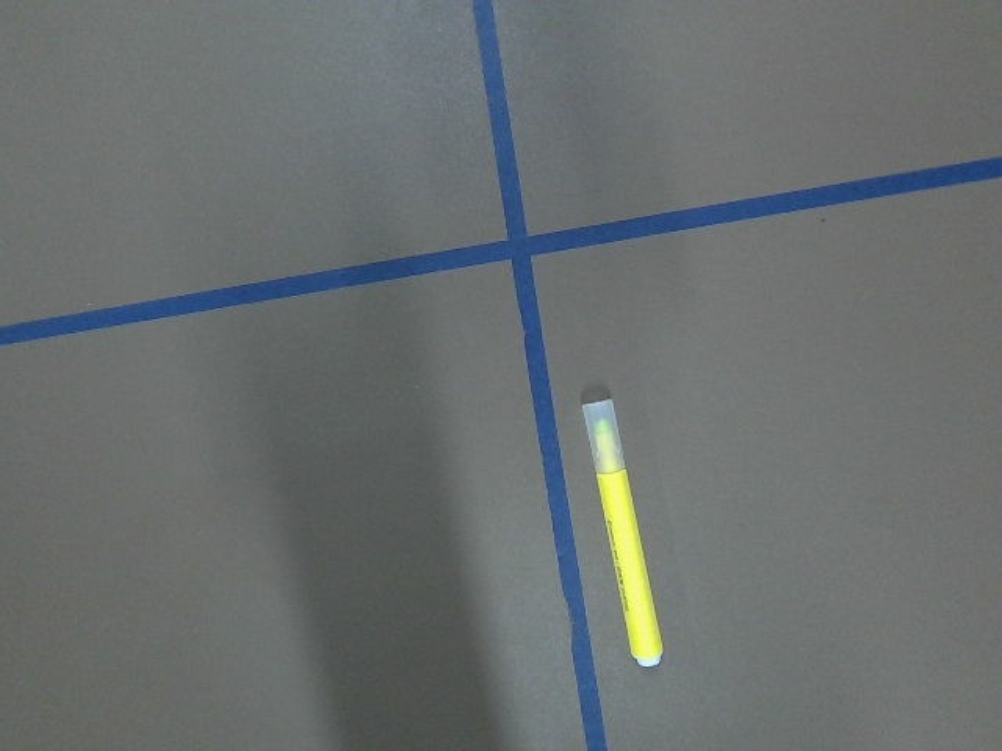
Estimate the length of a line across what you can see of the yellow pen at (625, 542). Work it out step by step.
Actual size ≈ 13.3 cm
Edge pixels: (597, 402), (650, 665)
Size in pixels = √((650 - 597)² + (665 - 402)²) = 268 px
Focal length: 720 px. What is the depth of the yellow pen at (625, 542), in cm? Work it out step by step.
Depth = focal length · actual size / size in pixels = 720 · 13.3 / 268 = 35.7 cm
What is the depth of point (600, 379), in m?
0.370
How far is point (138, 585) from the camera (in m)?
0.385
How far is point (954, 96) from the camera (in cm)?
35.9
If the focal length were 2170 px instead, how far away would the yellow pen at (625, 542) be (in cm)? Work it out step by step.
Depth = focal length · actual size / size in pixels = 2170 · 13.3 / 268 = 107.7 cm
